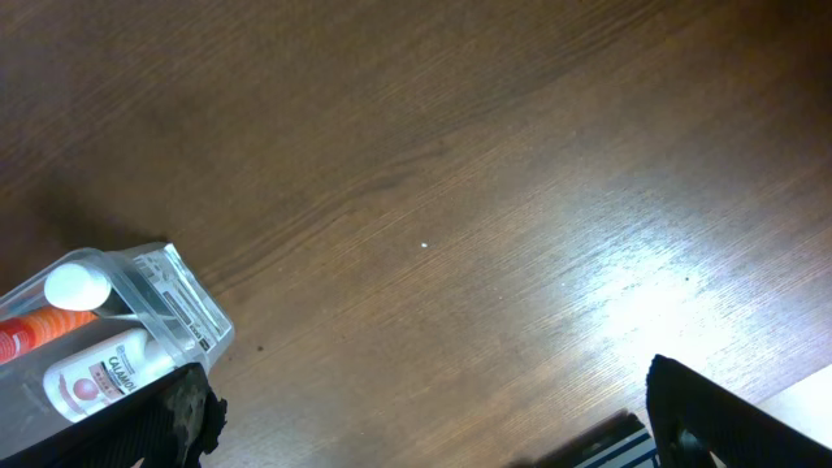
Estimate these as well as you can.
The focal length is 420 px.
Prompt: Relative to my gripper, is the bottle at pixel (91, 378) on the left or the right?
Response: Left

Prompt: If the hand keeps moving straight where it points, how far until the fingertips are level with the bottle at pixel (91, 378)?
Response: 8 inches

